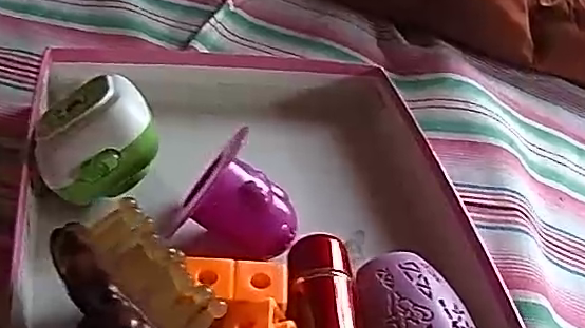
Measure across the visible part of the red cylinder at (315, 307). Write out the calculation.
Physical size ≈ 2.5 cm
Edges: (288, 310), (353, 304)
Apparent size = sqrt((353 - 288)^2 + (310 - 304)^2) = 65 px
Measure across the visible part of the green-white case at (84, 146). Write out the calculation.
Physical size ≈ 5.2 cm
Edges: (36, 171), (152, 113)
Apparent size = sqrt((152 - 36)^2 + (171 - 113)^2) = 130 px
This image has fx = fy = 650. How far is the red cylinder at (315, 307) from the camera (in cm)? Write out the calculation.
Depth = focal length * physical size / apparent size = 650 * 2.5 / 65 = 25.0 cm
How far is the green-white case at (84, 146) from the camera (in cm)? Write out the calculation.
Depth = focal length * physical size / apparent size = 650 * 5.2 / 130 = 26.0 cm
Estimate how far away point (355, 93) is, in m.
0.354
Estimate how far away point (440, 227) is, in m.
0.285
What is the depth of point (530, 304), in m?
0.267
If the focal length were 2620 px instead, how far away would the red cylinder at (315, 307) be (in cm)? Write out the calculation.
Depth = focal length * physical size / apparent size = 2620 * 2.5 / 65 = 100.8 cm
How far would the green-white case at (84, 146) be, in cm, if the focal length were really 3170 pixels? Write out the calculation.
Depth = focal length * physical size / apparent size = 3170 * 5.2 / 130 = 126.8 cm
